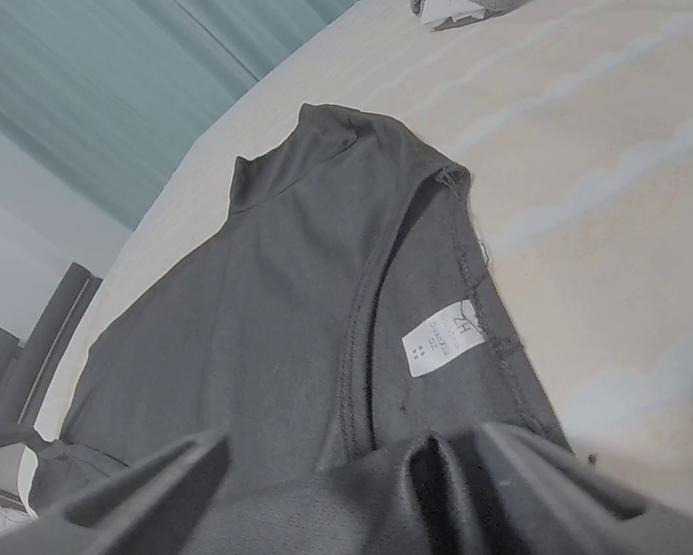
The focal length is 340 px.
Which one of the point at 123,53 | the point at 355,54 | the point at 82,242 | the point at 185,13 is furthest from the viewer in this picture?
the point at 82,242

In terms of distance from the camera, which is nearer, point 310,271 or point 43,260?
point 310,271

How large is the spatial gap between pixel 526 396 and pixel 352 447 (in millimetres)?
64

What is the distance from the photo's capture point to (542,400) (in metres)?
0.092

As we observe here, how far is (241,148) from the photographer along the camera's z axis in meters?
0.569

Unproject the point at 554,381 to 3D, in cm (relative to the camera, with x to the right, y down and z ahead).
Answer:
(6.5, 3.3, 9.4)

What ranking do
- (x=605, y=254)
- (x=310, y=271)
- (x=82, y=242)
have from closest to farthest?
(x=605, y=254) < (x=310, y=271) < (x=82, y=242)

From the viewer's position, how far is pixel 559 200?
0.409ft

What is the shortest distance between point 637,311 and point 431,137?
0.161 metres

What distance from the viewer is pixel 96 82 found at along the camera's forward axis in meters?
1.425

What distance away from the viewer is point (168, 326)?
12.01 inches

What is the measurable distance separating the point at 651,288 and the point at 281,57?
165.7cm

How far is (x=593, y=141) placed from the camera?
0.410ft

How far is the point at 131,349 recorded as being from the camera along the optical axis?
35.2 cm

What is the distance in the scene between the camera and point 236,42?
1303mm

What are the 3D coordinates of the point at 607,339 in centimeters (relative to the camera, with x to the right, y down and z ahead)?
(8.1, 2.0, 8.9)

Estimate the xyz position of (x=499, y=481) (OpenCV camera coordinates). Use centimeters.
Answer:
(3.8, 5.2, 7.4)

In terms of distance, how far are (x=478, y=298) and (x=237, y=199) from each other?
0.953ft

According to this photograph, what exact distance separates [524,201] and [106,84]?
2.160 meters

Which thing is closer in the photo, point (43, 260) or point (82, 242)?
point (43, 260)

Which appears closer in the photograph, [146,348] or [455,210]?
[455,210]

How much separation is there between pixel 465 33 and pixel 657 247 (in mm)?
279

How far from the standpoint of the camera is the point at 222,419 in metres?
0.176
